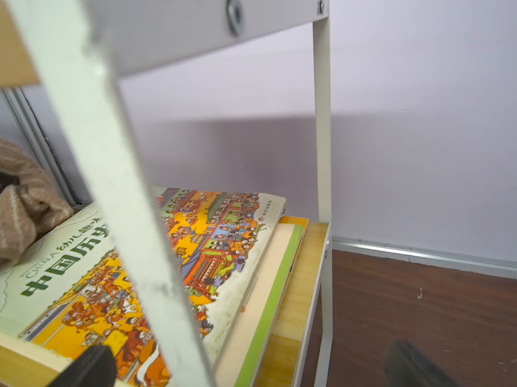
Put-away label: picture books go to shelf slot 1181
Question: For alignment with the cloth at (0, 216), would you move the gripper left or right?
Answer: left

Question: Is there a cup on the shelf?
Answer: No, there isn't.

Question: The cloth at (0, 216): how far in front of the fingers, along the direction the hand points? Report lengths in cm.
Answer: 15.9

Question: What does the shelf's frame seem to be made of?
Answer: Painted metal

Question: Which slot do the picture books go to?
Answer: Slot 1181

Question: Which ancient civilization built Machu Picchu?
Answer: The Inca

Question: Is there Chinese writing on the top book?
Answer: Yes, there is.

